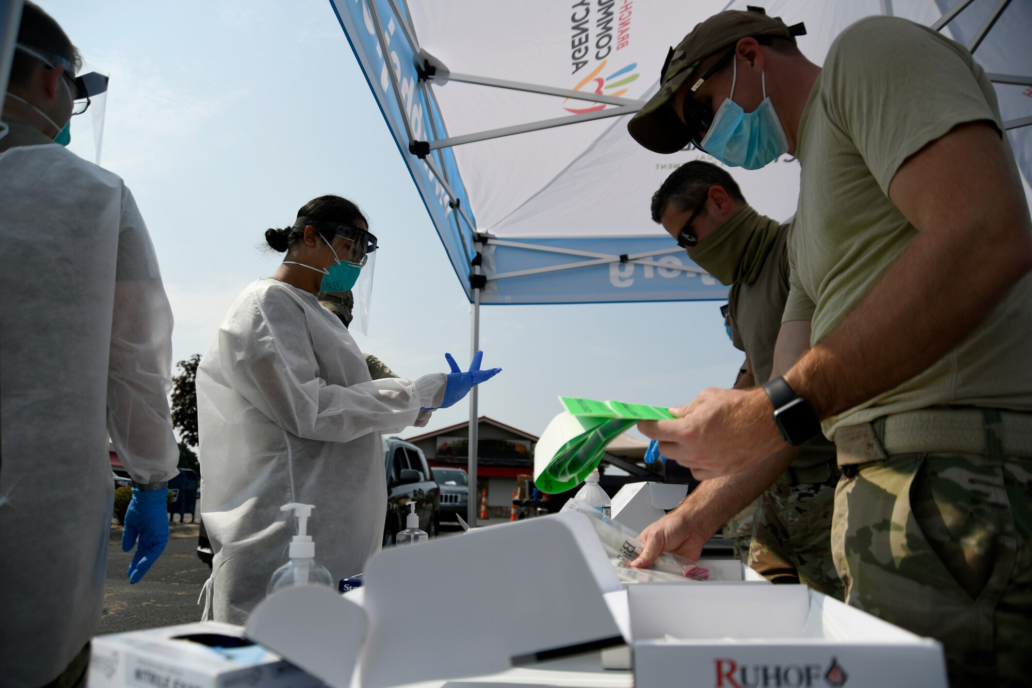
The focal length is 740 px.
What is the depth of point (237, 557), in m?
1.195
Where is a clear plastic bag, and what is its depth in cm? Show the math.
Pixel: (632, 547)
Endpoints: (563, 509), (707, 579)
Apparent size = √((707 − 563)² + (579 − 509)²) = 160 px
Physical size ≈ 21.6 cm
Depth = focal length × physical size ÷ apparent size = 740 × 21.6 ÷ 160 = 99.9 cm
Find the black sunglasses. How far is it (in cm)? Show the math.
Pixel: (698, 110)
Endpoints: (691, 144), (731, 47)
Apparent size = √((731 − 691)² + (144 − 47)²) = 105 px
Physical size ≈ 15.6 cm
Depth = focal length × physical size ÷ apparent size = 740 × 15.6 ÷ 105 = 109.9 cm
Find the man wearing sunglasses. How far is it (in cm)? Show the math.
Pixel: (756, 334)
Endpoints: (710, 163), (778, 581)
Apparent size = √((778 − 710)² + (581 − 163)²) = 423 px
Physical size ≈ 82.9 cm
Depth = focal length × physical size ÷ apparent size = 740 × 82.9 ÷ 423 = 145.0 cm
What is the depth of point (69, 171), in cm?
93.1
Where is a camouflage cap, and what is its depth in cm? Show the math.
Pixel: (685, 60)
Endpoints: (635, 139), (757, 9)
Apparent size = √((757 − 635)² + (139 − 9)²) = 178 px
Physical size ≈ 25.9 cm
Depth = focal length × physical size ÷ apparent size = 740 × 25.9 ÷ 178 = 107.7 cm
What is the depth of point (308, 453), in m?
1.303
